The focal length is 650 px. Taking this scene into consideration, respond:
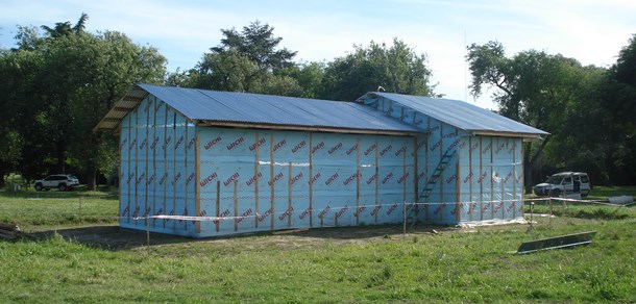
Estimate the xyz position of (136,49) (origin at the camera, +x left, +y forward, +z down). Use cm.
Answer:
(1400, 4972, -790)

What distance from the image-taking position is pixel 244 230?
21.1m

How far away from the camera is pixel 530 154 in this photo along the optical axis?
191ft

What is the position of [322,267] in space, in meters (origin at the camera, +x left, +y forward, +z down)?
(-0.10, 13.31, 2.37)

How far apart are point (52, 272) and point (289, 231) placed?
1001cm

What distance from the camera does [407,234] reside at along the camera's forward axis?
2108 cm

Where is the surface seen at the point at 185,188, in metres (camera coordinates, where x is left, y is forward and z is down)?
(4.25, 20.64, 1.18)

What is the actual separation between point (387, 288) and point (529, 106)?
46.5 meters

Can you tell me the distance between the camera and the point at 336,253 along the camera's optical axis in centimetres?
1540

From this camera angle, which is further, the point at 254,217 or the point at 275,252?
the point at 254,217

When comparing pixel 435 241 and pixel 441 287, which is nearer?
pixel 441 287

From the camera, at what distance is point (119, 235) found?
21031mm

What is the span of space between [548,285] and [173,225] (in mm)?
13493

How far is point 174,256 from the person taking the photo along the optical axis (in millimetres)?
15711

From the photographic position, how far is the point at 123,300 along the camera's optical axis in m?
9.95

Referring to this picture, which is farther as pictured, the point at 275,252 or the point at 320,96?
the point at 320,96

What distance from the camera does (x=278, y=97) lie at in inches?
1037

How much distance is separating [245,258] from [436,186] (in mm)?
12471

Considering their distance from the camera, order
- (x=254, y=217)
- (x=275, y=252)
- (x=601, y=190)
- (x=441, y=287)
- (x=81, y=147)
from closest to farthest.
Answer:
(x=441, y=287) < (x=275, y=252) < (x=254, y=217) < (x=81, y=147) < (x=601, y=190)

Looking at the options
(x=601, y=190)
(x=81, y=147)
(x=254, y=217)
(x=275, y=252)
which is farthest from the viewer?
(x=601, y=190)

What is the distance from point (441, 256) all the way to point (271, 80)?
151 ft

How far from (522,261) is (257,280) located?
5.70m

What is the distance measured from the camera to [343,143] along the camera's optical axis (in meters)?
23.7
